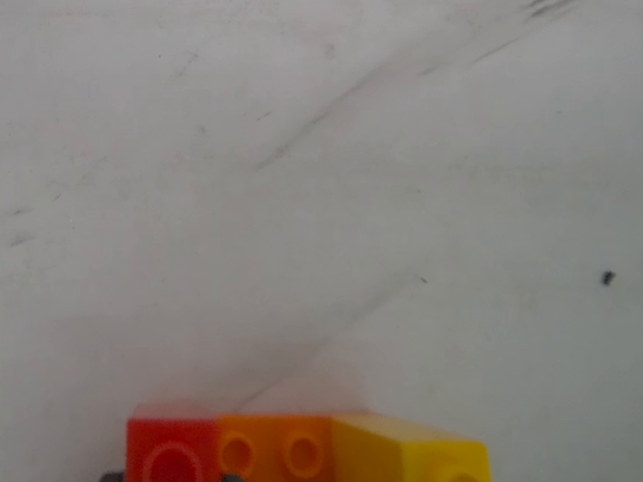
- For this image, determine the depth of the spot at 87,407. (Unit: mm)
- approximately 125 millimetres
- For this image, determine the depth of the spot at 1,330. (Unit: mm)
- approximately 121 millimetres
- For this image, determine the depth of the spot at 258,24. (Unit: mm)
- approximately 164 millimetres
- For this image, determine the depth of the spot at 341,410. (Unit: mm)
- approximately 148 millimetres
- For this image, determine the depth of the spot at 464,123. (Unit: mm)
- approximately 180 millimetres
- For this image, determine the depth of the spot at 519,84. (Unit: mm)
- approximately 189 millimetres
